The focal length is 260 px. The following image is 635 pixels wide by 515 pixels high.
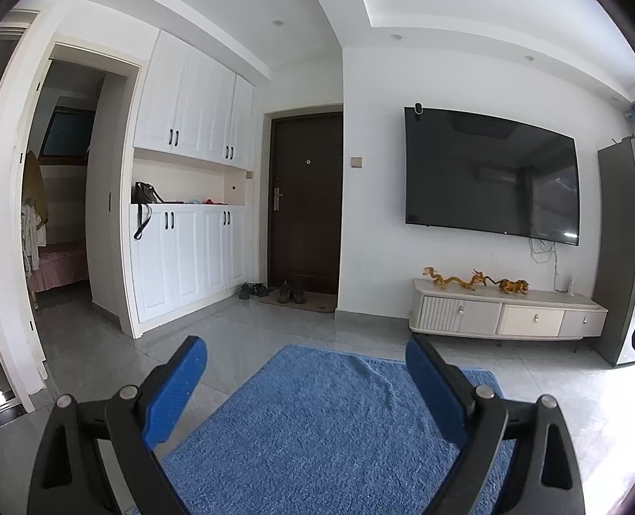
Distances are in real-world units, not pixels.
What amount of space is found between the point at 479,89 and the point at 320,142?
170.1cm

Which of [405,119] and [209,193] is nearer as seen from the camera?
[405,119]

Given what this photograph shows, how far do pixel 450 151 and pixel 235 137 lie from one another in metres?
1.981

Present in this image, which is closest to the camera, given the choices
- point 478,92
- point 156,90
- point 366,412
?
point 366,412

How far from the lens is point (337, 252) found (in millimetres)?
2621

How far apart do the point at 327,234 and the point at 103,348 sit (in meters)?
2.246

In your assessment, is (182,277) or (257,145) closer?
(182,277)

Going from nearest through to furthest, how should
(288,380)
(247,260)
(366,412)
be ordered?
(366,412) → (288,380) → (247,260)

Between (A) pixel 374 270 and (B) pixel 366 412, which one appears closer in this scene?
(B) pixel 366 412

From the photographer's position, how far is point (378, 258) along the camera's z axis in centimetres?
191.8

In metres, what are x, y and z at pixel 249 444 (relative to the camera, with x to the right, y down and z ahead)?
(-0.112, 0.316, 0.345)

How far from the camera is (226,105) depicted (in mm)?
2105

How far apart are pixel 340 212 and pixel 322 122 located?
1.016m

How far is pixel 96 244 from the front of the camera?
1506mm

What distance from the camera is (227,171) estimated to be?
2.565 meters

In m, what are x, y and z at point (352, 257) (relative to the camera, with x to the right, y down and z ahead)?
(0.273, 0.000, 1.996)

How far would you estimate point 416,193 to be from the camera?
1704mm

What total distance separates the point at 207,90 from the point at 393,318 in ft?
8.269

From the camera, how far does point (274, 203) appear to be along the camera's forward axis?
9.299 feet

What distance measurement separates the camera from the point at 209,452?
0.307 m

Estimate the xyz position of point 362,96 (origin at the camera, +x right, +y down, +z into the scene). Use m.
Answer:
(0.376, -1.298, 1.793)

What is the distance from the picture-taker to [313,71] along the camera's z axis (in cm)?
223.3

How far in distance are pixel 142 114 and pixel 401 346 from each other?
7.916ft
